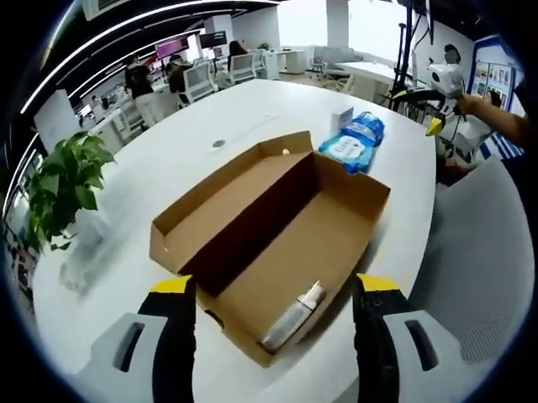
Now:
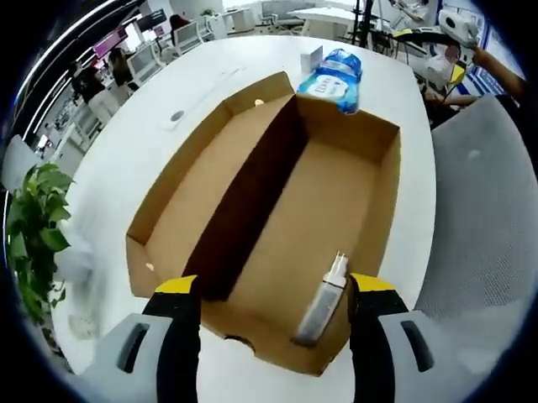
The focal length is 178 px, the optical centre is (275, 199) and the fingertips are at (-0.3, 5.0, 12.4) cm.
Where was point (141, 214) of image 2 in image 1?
[170, 210]
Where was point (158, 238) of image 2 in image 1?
[179, 233]
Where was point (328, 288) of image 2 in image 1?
[300, 307]
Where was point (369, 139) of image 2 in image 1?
[364, 197]
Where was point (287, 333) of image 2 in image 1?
[256, 337]
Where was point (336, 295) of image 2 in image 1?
[305, 314]
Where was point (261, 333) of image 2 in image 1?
[234, 325]
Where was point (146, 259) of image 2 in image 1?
[164, 244]
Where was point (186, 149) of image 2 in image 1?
[220, 174]
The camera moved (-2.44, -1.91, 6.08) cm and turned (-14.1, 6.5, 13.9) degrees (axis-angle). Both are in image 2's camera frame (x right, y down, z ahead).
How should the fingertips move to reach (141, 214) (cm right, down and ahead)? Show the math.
Same point in image 1: (170, 210)
Lens distortion: too large to triangulate
Estimated depth ≈ 21.8 cm
Right of the camera ≈ -20.8 cm
Down from the camera ≈ 2.3 cm
From the fingertips = (right, down, depth) − fingertips = (-20.8, 2.3, 21.8) − (-0.3, 5.0, 12.4) = (-20.5, -2.7, 9.4) cm
Between the fingers? no
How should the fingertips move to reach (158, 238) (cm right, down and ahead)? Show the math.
Same point in image 1: (179, 233)
Lens distortion: too large to triangulate
Estimated depth ≈ 20.4 cm
Right of the camera ≈ -16.3 cm
Down from the camera ≈ 5.3 cm
From the fingertips = (right, down, depth) − fingertips = (-16.3, 5.3, 20.4) − (-0.3, 5.0, 12.4) = (-16.0, 0.3, 8.0) cm
Between the fingers? no
